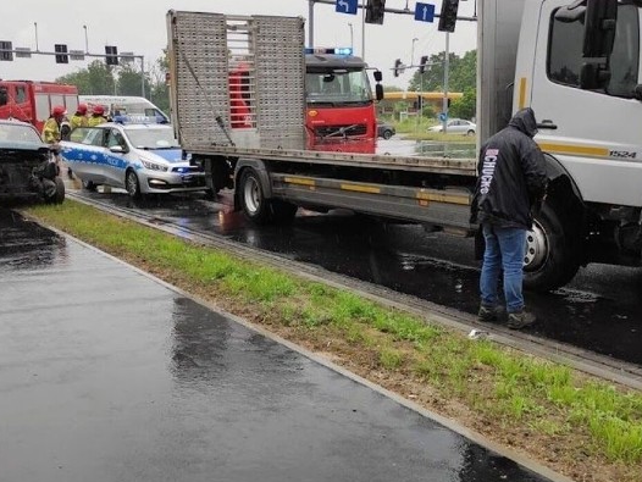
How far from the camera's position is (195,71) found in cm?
1297

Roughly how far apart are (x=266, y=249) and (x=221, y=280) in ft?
9.15

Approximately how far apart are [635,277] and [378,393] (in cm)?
468

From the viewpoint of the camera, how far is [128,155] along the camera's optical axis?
16338 millimetres

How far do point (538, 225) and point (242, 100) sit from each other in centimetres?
731

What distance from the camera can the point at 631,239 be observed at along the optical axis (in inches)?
265

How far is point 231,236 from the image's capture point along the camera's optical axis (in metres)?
11.9

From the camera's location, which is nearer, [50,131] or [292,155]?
[292,155]

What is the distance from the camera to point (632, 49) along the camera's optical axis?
21.5 feet

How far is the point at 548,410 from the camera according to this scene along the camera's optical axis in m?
4.65

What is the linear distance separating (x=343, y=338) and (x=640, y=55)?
335 centimetres

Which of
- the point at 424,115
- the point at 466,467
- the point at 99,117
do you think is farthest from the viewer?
the point at 424,115

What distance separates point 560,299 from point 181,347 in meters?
3.71

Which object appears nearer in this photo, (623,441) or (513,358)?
(623,441)

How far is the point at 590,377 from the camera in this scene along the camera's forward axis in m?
5.31

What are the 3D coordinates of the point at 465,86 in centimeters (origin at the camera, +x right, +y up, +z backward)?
(209, 224, -1160)

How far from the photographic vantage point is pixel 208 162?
13.8 m

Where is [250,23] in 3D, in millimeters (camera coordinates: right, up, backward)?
(-1149, 3569, -13308)

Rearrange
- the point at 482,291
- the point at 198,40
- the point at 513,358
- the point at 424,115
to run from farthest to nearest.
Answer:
the point at 424,115, the point at 198,40, the point at 482,291, the point at 513,358

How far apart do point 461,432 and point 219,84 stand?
987 cm

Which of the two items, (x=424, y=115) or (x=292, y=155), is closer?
(x=292, y=155)

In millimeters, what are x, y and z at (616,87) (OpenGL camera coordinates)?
(2489, 1293, -6697)

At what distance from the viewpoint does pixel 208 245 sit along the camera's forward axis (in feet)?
35.6
